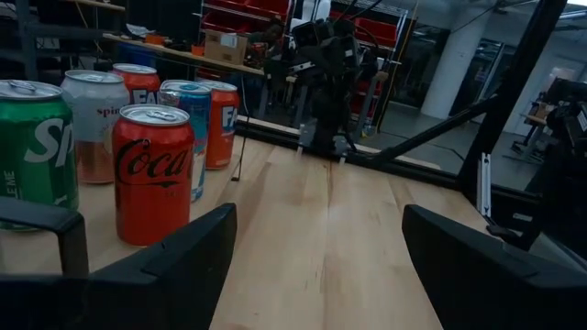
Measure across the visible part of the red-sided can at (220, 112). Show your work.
Actual size: about 12.2 cm
Edge pixels: (218, 82), (225, 166)
Size in pixels = sqrt((225 - 218)^2 + (166 - 82)^2) = 84 px
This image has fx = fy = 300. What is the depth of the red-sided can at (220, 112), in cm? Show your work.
Depth = focal length * actual size / size in pixels = 300 * 12.2 / 84 = 43.6 cm
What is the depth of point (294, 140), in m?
0.756
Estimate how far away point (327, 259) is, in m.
0.385
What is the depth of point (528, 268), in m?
0.062
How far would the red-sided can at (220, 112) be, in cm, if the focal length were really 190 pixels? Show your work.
Depth = focal length * actual size / size in pixels = 190 * 12.2 / 84 = 27.6 cm
